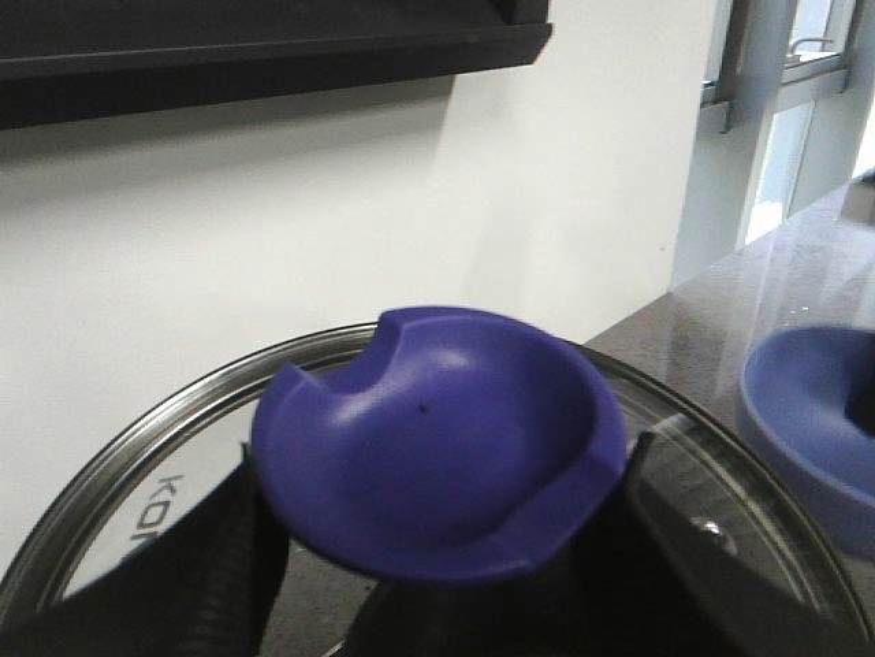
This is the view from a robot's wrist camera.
<question>How far does the light blue bowl at <803, 375> sit from the gripper fingertips? No need to be exact.</question>
<answer>0.36 m</answer>
